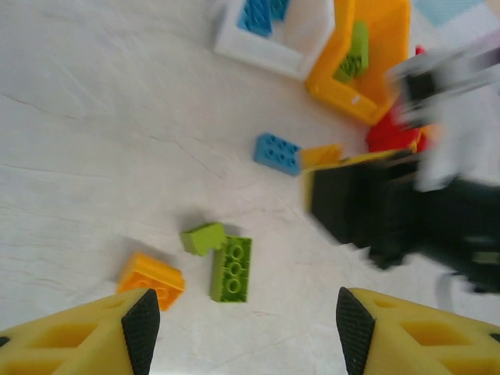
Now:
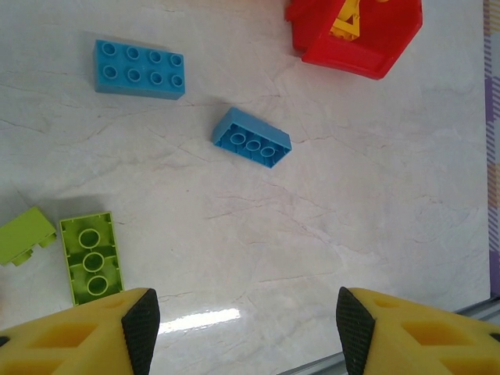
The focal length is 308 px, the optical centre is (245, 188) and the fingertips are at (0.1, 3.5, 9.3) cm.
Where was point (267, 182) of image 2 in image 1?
[337, 249]
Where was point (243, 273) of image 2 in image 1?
[311, 311]
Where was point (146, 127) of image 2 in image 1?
[273, 190]
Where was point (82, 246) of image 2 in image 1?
[232, 256]
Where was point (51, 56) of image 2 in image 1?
[235, 134]
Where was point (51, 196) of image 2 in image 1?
[215, 219]
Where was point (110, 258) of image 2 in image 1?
[243, 270]
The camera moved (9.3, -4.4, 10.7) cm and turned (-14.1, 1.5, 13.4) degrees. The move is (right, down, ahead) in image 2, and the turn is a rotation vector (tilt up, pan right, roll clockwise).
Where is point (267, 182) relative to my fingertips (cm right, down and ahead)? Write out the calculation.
Same point in image 1: (337, 249)
Lens distortion: small
Corrected for the turn = (337, 249) rotated by (14.1, -1.5, -13.4) degrees = (330, 151)
Shift in x = 330 - 267 = 63 px
Pixels from centre = 330 - 245 = 85 px
Depth = (focal length * move right - pixels from centre * move ahead) / shift = (308 * 9.3 - 85 * 10.7) / 63 = (2864.4 - 909.5) / 63 = 1954.9 / 63 = 31.0 cm
Right of the camera = (x - centre x) * depth / focal length = (267 - 245) * 31.0 / 308 = 2.2 cm
Down from the camera = (y - centre y) * depth / focal length = (182 - 188) * 31.0 / 308 = -0.6 cm
From the fingertips = (right, down, depth) - fingertips = (2.2, -0.6, 31.0) - (0.1, 3.5, 9.3) = (2.1, -4.1, 21.7) cm
Is that point where the fingertips would close? no
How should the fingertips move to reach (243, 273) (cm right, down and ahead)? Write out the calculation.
Same point in image 1: (311, 311)
Lens distortion: small
Corrected for the turn = (311, 311) rotated by (14.1, -1.5, -13.4) degrees = (316, 214)
Shift in x = 316 - 243 = 73 px
Pixels from centre = 316 - 245 = 71 px
Depth = (focal length * move right - pixels from centre * move ahead) / shift = (308 * 9.3 - 71 * 10.7) / 73 = (2864.4 - 759.7) / 73 = 2104.7 / 73 = 28.8 cm
Right of the camera = (x - centre x) * depth / focal length = (243 - 245) * 28.8 / 308 = -0.2 cm
Down from the camera = (y - centre y) * depth / focal length = (273 - 188) * 28.8 / 308 = 7.9 cm
From the fingertips = (right, down, depth) - fingertips = (-0.2, 7.9, 28.8) - (0.1, 3.5, 9.3) = (-0.3, 4.4, 19.5) cm
Is that point where the fingertips would close? no
